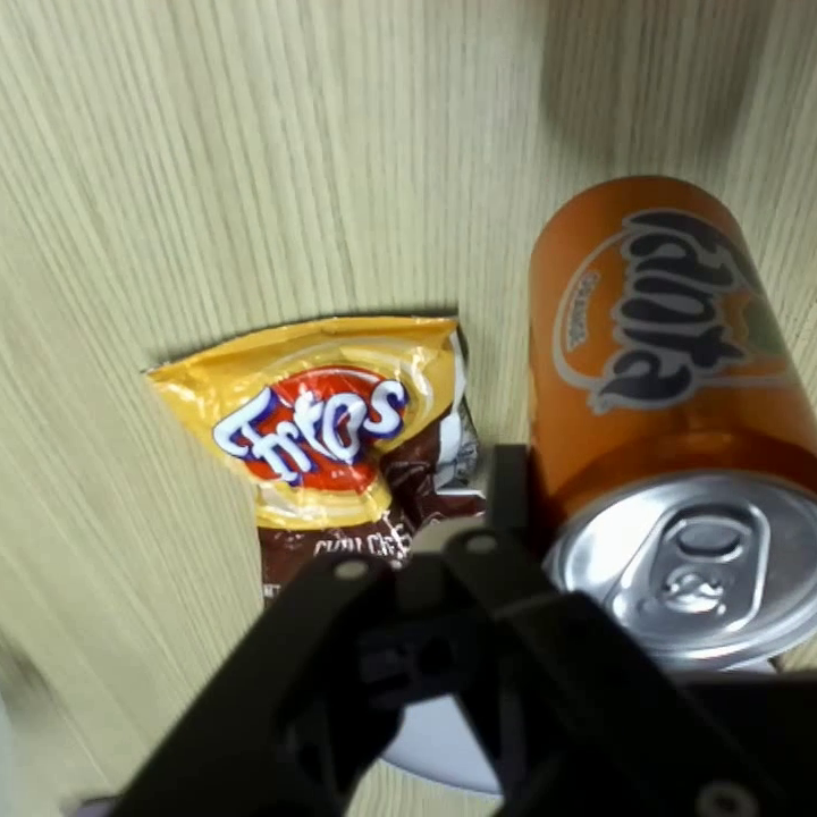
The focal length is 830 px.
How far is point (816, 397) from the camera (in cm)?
31.9
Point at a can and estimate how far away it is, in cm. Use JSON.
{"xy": [687, 480], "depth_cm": 13.4}
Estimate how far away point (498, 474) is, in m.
0.149
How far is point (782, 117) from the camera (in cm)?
24.2
